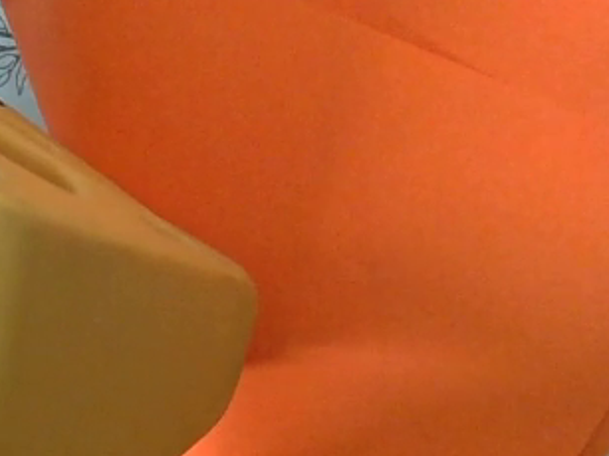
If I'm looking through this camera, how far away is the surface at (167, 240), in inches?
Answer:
That's 2.7 inches.
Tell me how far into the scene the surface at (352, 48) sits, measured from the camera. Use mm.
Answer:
About 84 millimetres.
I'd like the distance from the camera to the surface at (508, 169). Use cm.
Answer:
That's 7.7 centimetres.
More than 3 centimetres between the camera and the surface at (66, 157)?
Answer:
yes
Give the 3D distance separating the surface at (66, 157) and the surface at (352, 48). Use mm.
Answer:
It's about 32 millimetres.
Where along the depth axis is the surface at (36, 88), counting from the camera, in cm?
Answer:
About 10.5 centimetres from the camera.
